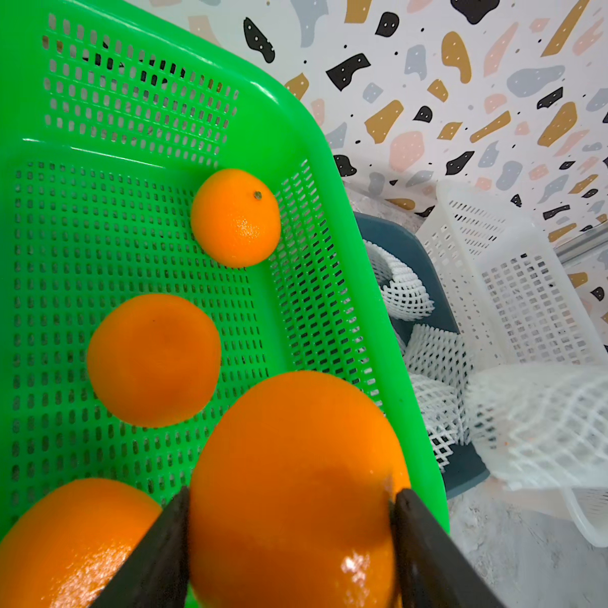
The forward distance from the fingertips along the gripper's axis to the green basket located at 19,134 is twenty centimetres.
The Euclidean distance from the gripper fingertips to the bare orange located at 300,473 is two centimetres.
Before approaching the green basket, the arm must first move eighteen centimetres left and nine centimetres up.
